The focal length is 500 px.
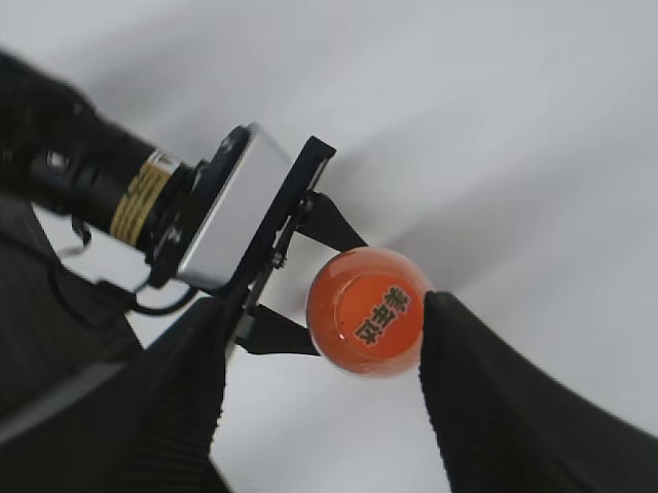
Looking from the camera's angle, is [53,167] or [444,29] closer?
[53,167]

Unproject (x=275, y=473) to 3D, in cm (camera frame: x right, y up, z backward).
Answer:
(-4.5, -19.5, -40.1)

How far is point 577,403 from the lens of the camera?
75 millimetres

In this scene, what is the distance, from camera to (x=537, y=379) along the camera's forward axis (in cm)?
8.2

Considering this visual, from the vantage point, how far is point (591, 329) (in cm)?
40.3

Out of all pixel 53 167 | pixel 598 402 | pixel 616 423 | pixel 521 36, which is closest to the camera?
pixel 616 423

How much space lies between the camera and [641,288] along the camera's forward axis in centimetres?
40.6

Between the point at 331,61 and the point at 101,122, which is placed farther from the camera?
the point at 331,61

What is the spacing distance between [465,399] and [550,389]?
0.63 inches

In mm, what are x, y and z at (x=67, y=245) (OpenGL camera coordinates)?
(-228, -16, -438)

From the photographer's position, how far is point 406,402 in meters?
0.40

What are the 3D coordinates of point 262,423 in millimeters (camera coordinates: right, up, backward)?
(-55, -158, -408)

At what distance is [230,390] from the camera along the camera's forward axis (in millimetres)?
414

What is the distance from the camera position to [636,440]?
0.213 feet

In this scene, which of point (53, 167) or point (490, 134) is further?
point (490, 134)

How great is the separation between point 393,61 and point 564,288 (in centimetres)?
24.2

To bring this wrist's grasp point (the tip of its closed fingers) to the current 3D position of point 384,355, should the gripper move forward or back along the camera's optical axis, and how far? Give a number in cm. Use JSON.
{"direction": "forward", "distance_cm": 5.2}

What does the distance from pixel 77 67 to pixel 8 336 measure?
2.895 feet

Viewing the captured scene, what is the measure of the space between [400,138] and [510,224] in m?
0.12

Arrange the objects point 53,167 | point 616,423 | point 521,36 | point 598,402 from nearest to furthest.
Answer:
point 616,423, point 53,167, point 598,402, point 521,36

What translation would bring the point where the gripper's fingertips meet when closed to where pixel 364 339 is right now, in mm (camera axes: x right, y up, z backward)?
(13, -13, -53)

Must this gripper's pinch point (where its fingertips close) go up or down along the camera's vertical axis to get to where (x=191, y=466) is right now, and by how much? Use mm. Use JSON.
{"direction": "down", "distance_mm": 18}

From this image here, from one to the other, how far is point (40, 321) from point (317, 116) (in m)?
0.96

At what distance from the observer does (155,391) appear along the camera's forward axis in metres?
0.08

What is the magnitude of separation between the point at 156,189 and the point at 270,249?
0.231 ft

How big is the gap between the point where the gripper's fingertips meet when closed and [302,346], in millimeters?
193

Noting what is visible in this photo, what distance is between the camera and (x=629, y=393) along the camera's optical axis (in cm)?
39.2
